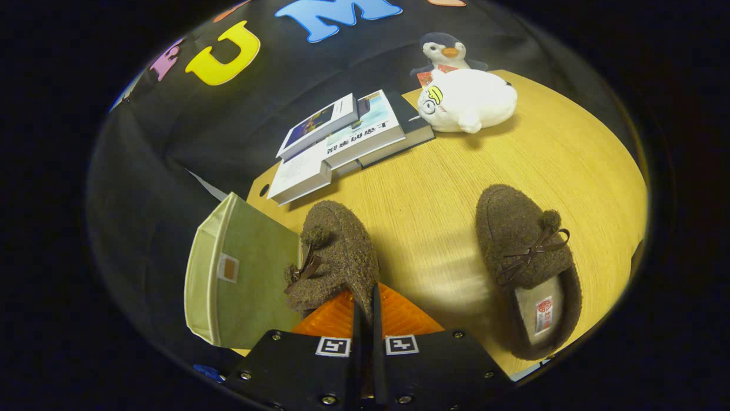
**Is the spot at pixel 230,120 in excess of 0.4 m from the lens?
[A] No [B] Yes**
B

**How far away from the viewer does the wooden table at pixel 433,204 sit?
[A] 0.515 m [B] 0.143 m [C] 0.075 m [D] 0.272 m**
D

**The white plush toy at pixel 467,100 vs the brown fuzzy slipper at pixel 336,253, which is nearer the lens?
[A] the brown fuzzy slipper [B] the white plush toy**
A

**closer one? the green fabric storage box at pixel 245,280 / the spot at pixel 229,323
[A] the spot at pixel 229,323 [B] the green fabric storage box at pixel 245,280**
A

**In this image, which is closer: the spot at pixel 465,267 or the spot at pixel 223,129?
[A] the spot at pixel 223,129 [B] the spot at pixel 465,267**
B

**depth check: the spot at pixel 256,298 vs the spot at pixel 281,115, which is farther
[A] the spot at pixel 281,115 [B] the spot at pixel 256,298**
A

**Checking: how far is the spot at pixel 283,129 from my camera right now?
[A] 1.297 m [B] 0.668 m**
B

